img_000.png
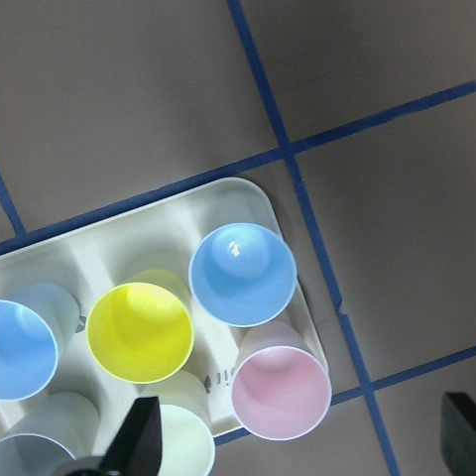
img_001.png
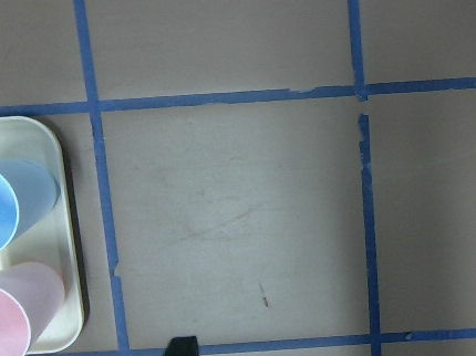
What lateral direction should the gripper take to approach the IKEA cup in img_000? left
